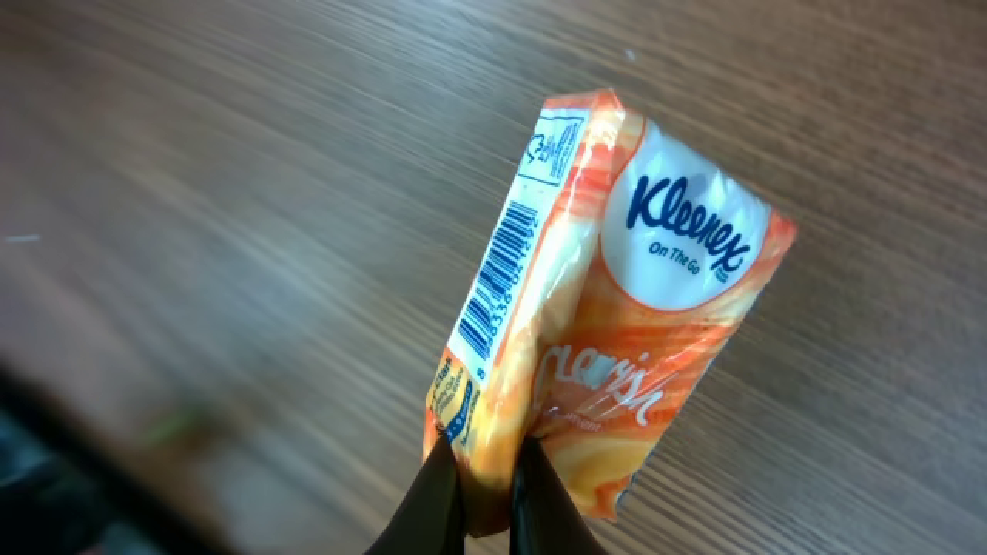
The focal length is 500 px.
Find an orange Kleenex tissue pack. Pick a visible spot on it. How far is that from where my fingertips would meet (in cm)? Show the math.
Where the fingertips would meet: at (487, 460), depth ≈ 9.5 cm
Orange Kleenex tissue pack: at (639, 245), depth ≈ 7.8 cm
Forward = object depth - fingertip depth = 7.8 - 9.5 = -1.7 cm
Right of the fingertips ≈ 2.4 cm
Down from the fingertips ≈ -4.0 cm
Total distance = √(forward² + right² + down²) = √((-1.7)² + 2.4² + (-4.0)²) = 5.0 cm
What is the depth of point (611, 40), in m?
0.18
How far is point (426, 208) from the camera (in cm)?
22.2
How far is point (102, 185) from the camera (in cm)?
29.6
